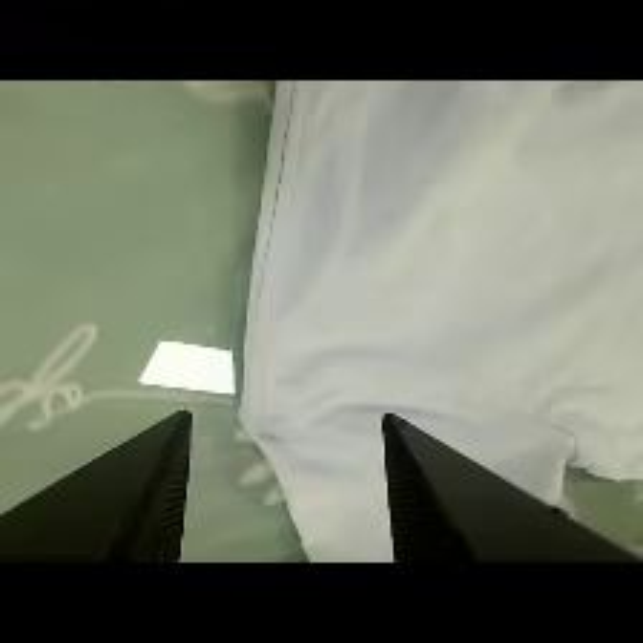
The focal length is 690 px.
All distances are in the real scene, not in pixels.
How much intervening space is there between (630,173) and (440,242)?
89 millimetres

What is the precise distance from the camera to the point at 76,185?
0.191 m

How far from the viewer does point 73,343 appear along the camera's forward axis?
0.713 feet

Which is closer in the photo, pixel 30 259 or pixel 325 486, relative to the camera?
pixel 30 259

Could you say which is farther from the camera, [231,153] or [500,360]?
[500,360]

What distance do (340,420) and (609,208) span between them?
14.3cm

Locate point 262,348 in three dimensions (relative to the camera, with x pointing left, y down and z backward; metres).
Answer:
(0.013, 0.006, -0.251)

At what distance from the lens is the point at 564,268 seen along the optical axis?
11.71 inches

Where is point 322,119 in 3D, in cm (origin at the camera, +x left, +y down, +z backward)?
(-0.7, -6.5, -20.9)

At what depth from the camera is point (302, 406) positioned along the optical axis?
0.907 feet

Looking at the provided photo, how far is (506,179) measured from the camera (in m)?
0.254

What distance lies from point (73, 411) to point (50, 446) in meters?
0.016

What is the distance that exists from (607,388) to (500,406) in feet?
0.246

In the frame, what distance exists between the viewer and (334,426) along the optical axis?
0.958 feet

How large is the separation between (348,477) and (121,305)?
150 millimetres

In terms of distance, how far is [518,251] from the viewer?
0.279 meters

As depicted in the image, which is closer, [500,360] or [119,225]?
[119,225]

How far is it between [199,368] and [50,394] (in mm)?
51

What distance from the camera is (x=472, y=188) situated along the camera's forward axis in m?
0.250

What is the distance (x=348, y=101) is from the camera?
0.209 m

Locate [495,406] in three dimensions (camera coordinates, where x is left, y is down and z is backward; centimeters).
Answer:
(-9.5, 3.6, -33.5)
